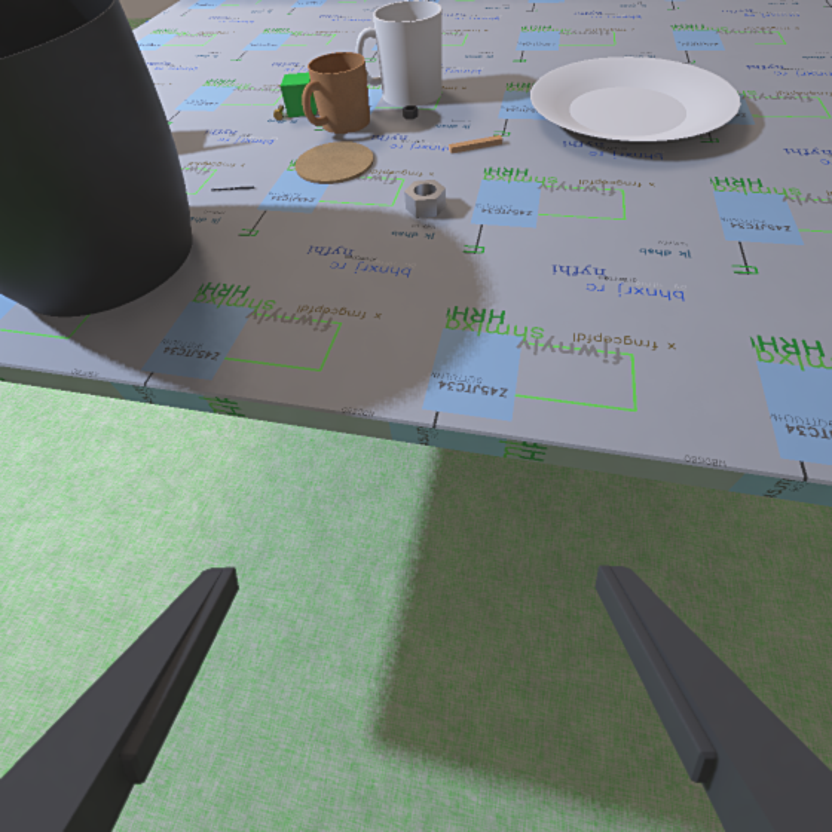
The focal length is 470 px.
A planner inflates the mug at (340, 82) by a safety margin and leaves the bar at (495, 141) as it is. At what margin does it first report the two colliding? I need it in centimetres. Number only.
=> 13.5
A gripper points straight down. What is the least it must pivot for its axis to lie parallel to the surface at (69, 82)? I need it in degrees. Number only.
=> 1
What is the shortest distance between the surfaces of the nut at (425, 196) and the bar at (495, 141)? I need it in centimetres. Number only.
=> 9.9
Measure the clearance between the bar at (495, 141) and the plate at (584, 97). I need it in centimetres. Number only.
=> 5.3
